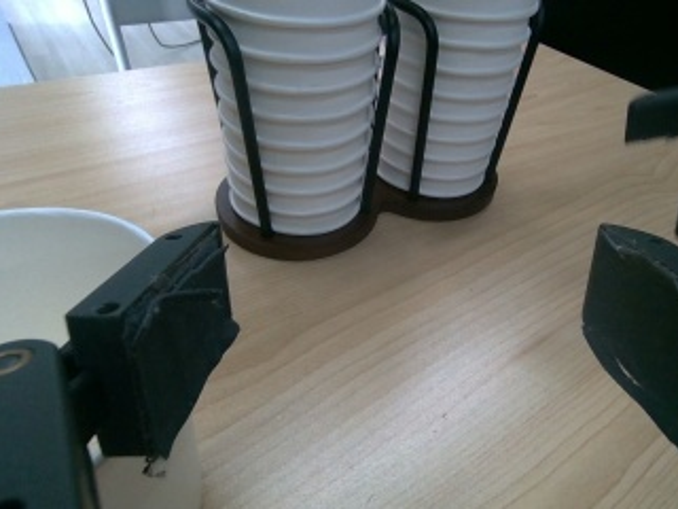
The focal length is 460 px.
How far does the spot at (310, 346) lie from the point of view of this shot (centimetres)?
approx. 23.3 centimetres
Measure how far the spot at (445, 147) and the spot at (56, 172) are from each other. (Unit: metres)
approx. 0.267 metres
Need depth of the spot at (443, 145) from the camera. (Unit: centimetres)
approx. 28.3 centimetres
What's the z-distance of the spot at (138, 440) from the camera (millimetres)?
approx. 76 millimetres
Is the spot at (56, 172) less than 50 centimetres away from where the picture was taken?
yep
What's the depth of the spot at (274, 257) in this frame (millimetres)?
approx. 275 millimetres
